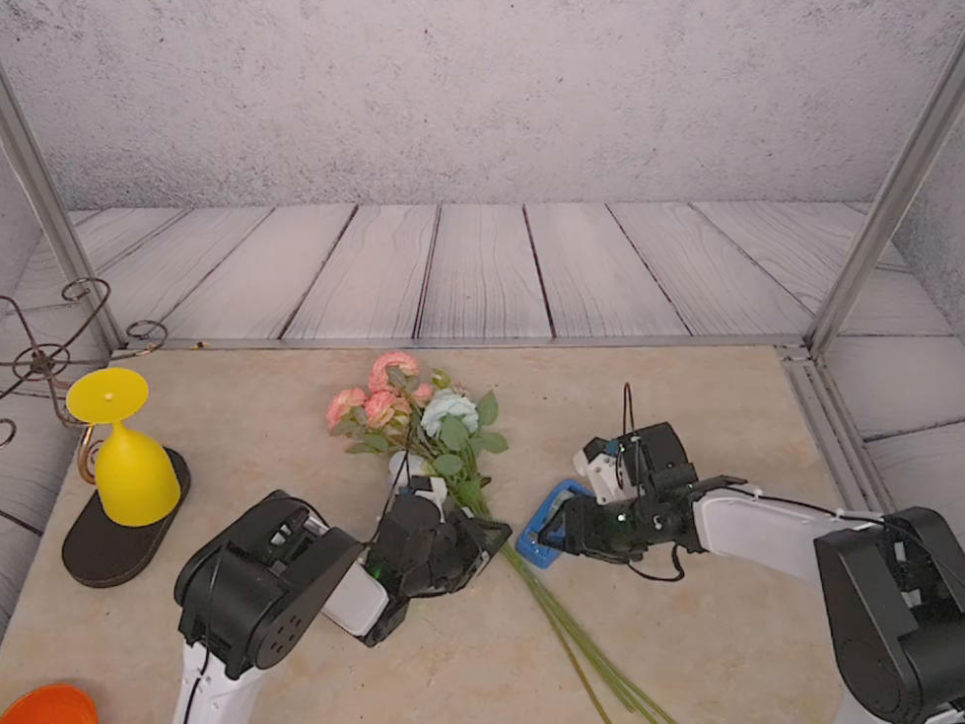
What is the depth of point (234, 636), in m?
0.551
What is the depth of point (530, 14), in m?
0.886
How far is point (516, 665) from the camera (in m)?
0.891
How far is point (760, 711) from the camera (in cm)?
85.5
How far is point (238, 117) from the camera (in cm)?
98.5
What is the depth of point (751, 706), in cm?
86.0
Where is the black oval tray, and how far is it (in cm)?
(81, 532), 99.2 cm
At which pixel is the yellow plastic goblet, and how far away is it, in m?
(137, 483), 0.781 m
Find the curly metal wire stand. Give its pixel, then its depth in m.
(48, 362), 0.783 m
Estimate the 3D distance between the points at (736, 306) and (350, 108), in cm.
70.3
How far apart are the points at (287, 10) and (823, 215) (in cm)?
80.2
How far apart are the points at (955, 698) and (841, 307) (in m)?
0.829
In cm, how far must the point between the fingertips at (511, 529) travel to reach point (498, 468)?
11.6
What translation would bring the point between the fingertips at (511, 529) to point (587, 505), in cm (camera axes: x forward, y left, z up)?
-10.8, -7.8, 4.7
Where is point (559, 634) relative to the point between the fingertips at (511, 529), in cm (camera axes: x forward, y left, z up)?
-7.7, -5.0, -11.4
